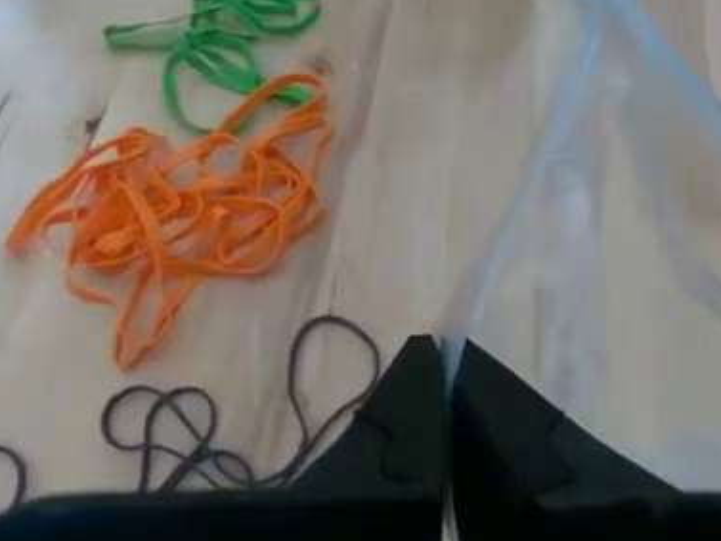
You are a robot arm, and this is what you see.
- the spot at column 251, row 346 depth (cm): 26.0
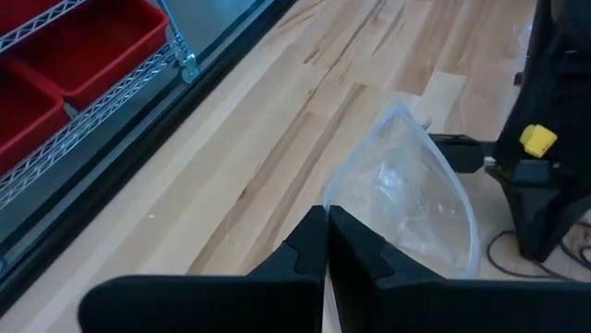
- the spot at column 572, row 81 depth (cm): 17.8
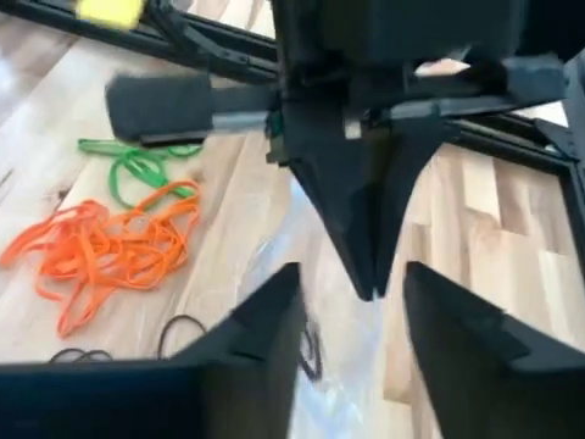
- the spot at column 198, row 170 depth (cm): 40.5
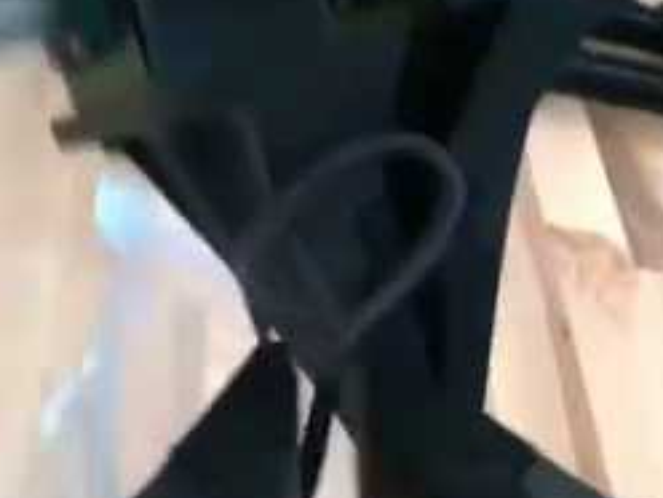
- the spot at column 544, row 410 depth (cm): 35.6
